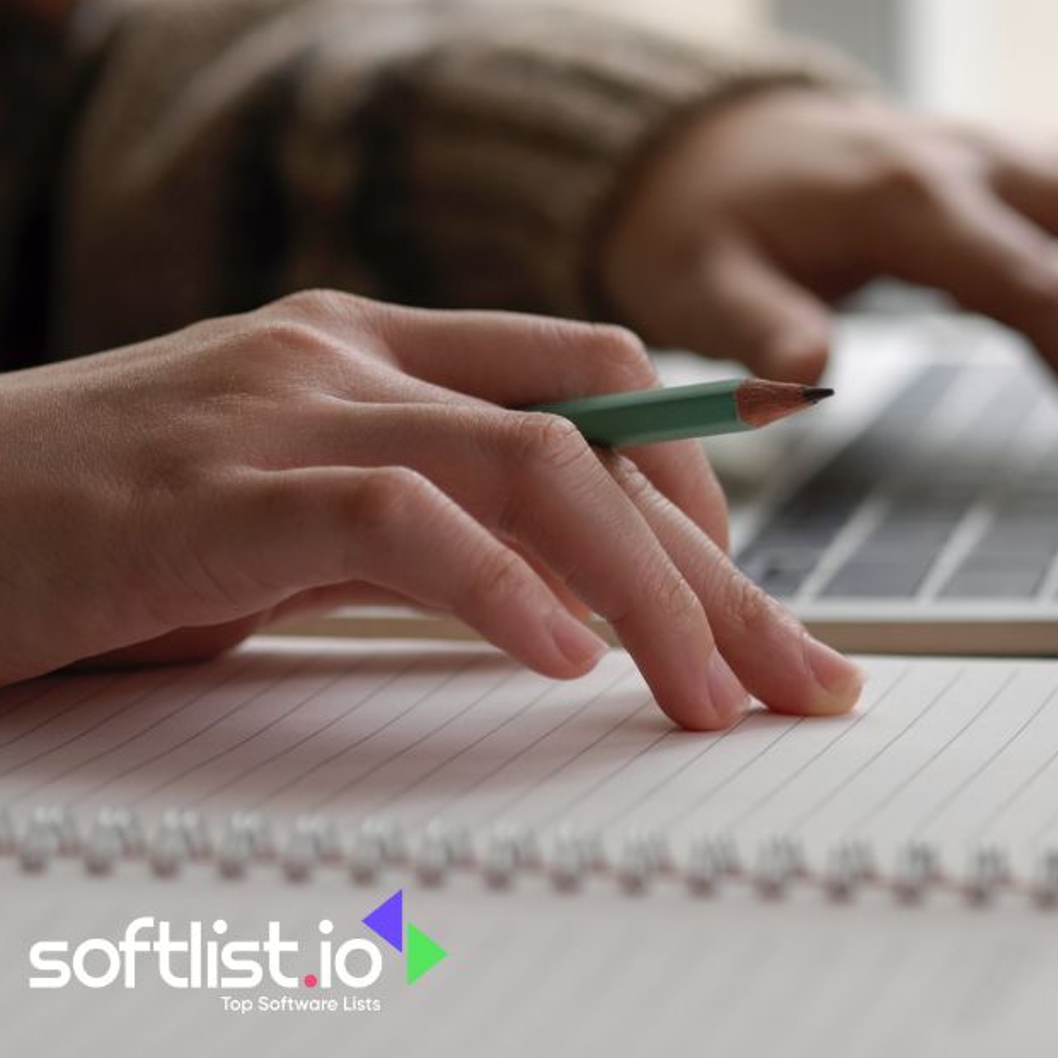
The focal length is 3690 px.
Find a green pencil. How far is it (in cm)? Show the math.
Location: (685, 411)
Opposite edges: (527, 411), (830, 392)
Apparent size = sqrt((830 - 527)^2 + (411 - 392)^2) = 304 px
Actual size: about 4.9 cm
Depth = focal length * actual size / apparent size = 3690 * 4.9 / 304 = 59.5 cm
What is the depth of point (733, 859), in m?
0.52
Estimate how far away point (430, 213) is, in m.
0.88
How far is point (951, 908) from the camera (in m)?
0.51
